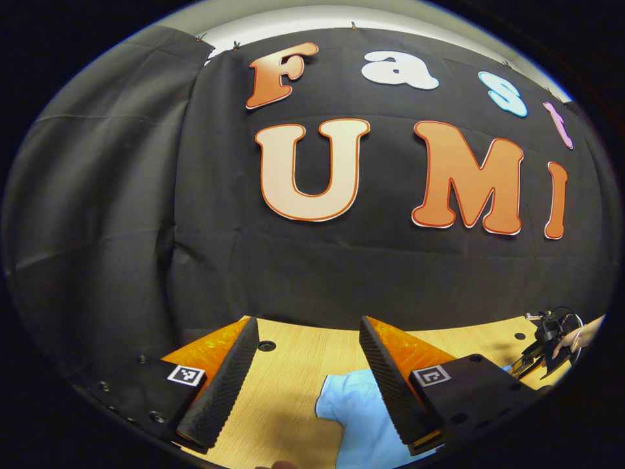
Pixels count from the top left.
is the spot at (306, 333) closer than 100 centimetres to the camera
Yes.

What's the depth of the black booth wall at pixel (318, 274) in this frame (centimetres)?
57.4 centimetres.

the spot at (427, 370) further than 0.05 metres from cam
Yes.

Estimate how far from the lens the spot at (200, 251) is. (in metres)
0.566 metres.

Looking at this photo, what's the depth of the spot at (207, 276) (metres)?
0.589 metres.

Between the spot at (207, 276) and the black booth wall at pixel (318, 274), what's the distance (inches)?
13.8 inches.

